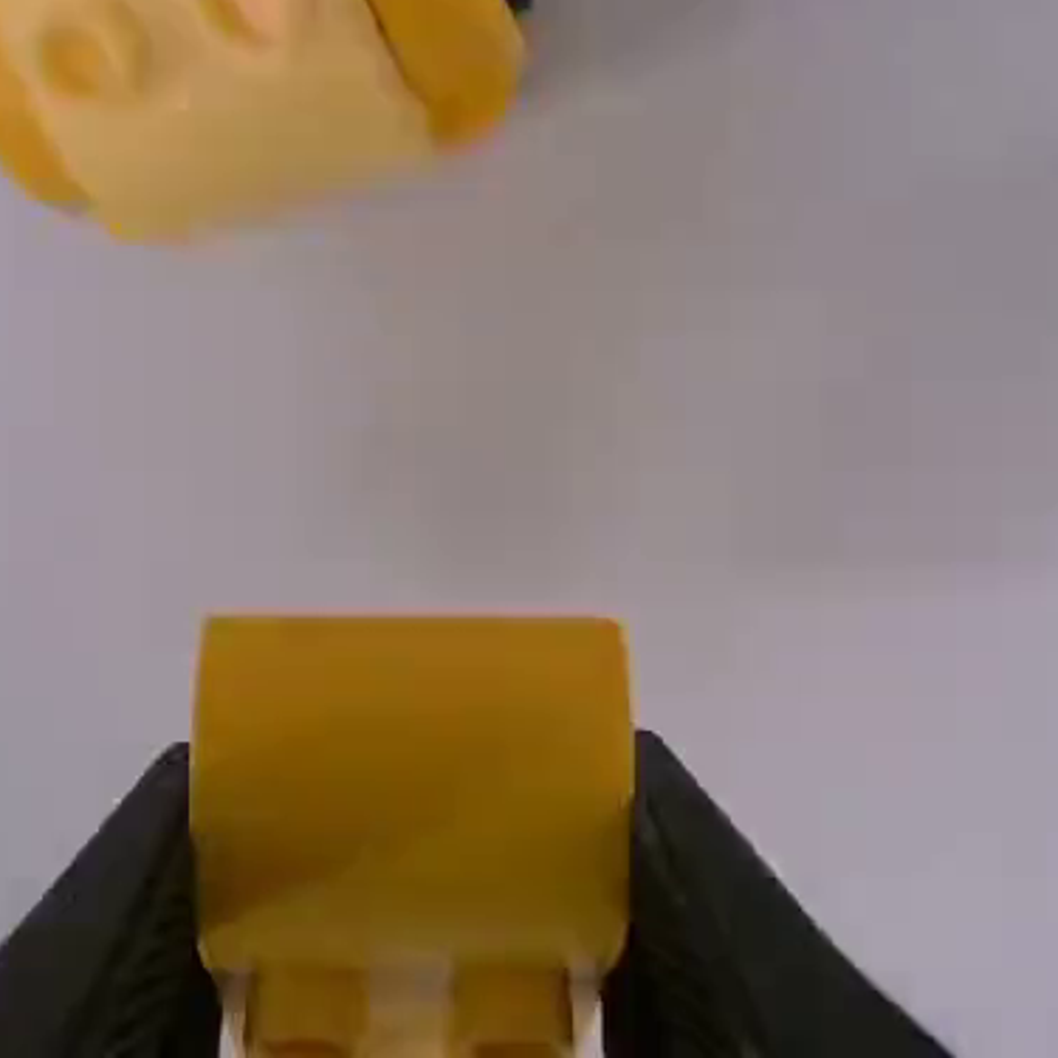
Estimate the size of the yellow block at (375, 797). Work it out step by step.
Physical size ≈ 3.1 cm
Endpoints: (193, 797), (630, 797)
Size in the image = 630 - 193 = 437 px
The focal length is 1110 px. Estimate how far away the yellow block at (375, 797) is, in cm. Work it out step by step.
Distance = focal length · physical size / size in the image = 1110 · 3.1 / 437 = 7.9 cm
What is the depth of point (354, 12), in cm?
9.7
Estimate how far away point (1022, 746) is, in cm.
18.2
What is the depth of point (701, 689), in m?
0.18
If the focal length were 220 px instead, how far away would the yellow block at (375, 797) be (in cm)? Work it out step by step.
Distance = focal length · physical size / size in the image = 220 · 3.1 / 437 = 1.6 cm
